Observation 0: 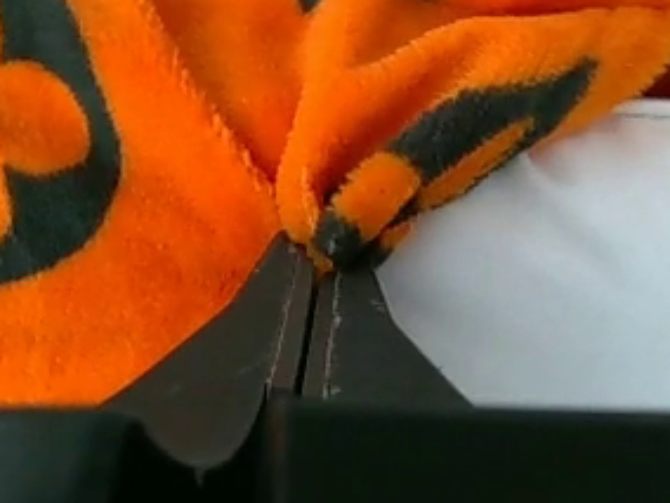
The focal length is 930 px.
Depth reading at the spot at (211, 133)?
16.5 centimeters.
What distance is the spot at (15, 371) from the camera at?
16.0 centimeters.
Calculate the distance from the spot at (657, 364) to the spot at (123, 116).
10.4 centimeters.
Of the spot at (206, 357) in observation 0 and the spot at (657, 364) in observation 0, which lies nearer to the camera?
The spot at (206, 357) in observation 0.
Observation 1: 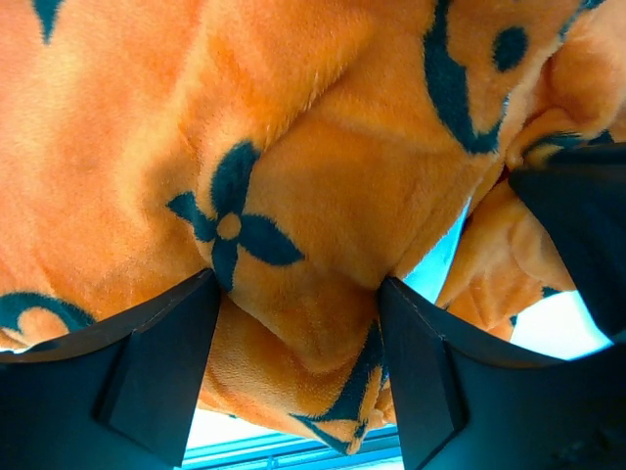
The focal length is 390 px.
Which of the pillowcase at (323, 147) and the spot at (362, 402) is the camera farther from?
The spot at (362, 402).
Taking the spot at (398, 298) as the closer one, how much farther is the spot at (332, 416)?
3.5 centimeters.
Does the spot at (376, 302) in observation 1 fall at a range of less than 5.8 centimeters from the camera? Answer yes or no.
No.
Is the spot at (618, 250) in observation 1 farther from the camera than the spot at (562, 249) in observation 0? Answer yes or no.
No.
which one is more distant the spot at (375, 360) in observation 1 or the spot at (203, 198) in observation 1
The spot at (375, 360) in observation 1.
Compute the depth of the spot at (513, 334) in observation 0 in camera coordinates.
16.0 centimeters.
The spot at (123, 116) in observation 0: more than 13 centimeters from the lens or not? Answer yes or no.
Yes.
